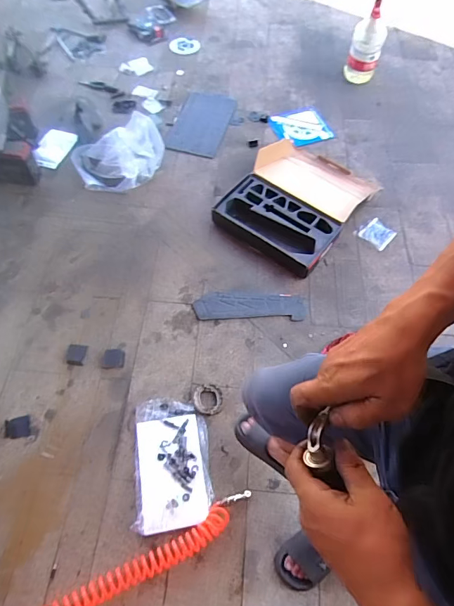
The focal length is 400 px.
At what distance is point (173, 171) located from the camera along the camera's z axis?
1622mm

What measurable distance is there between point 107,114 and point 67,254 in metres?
0.699

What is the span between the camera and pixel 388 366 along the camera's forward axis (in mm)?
313

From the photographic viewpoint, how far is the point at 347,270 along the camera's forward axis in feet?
4.872

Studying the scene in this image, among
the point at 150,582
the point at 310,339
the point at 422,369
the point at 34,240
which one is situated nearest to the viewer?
the point at 422,369

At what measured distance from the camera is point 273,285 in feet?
4.698

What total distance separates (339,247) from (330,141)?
1.853 feet

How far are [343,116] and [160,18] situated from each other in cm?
105.5

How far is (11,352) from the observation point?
1.296m

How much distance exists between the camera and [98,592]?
972 mm

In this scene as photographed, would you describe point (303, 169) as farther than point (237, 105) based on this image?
No

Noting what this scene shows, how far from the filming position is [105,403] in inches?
48.69

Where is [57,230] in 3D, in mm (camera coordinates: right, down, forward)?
(-642, -277, 1511)

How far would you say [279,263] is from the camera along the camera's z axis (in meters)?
1.448

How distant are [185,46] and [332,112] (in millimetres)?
795

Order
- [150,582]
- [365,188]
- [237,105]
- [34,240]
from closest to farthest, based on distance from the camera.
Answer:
[150,582] → [34,240] → [365,188] → [237,105]

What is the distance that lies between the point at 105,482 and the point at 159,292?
61.8cm

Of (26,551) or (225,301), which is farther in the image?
(225,301)

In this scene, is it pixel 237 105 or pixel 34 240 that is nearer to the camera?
pixel 34 240

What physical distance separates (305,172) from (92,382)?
116.1 cm

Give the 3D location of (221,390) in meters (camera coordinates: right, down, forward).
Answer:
(-0.016, 0.273, 1.254)

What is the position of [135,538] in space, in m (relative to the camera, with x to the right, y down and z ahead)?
(-0.246, 0.631, 1.087)

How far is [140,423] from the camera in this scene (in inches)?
47.00
